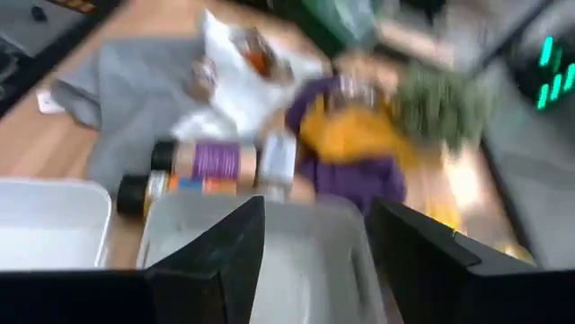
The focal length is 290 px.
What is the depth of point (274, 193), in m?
0.326
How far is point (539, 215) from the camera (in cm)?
231.3
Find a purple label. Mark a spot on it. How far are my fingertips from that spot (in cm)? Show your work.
Where the fingertips would meet: pixel (312, 211), depth ≈ 10.9 cm
Purple label: pixel (216, 160), depth ≈ 32.1 cm
Forward = object depth - fingertip depth = 32.1 - 10.9 = 21.2 cm
Right of the fingertips ≈ -8.5 cm
Down from the fingertips ≈ -1.9 cm
Distance = √(forward² + right² + down²) = √(21.2² + (-8.5)² + (-1.9)²) = 22.9 cm
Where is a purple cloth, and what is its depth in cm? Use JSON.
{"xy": [362, 180], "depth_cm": 39.8}
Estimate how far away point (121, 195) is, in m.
0.272
